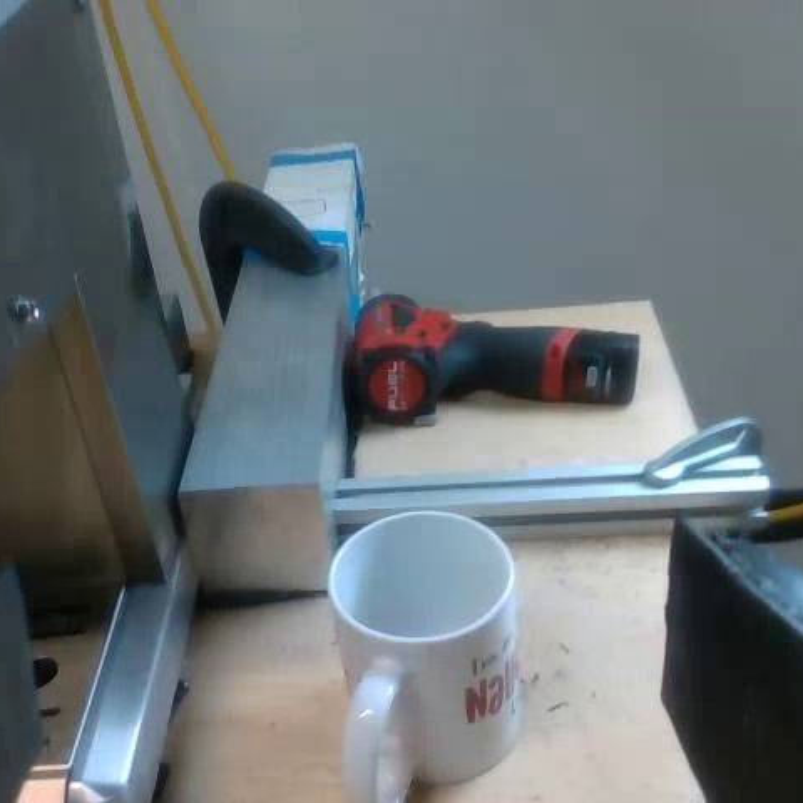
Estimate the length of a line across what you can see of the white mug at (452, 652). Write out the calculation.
True size ≈ 7.4 cm
Opposite edges: (344, 661), (516, 647)
Size in pixels = √((516 - 344)² + (661 - 647)²) = 173 px
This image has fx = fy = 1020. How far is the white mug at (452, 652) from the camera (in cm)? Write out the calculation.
Depth = focal length · true size / size in pixels = 1020 · 7.4 / 173 = 43.6 cm
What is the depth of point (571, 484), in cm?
58.0
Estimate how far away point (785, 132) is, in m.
1.270
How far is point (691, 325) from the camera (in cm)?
142.6
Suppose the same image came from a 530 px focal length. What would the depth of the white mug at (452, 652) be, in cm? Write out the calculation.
Depth = focal length · true size / size in pixels = 530 · 7.4 / 173 = 22.7 cm
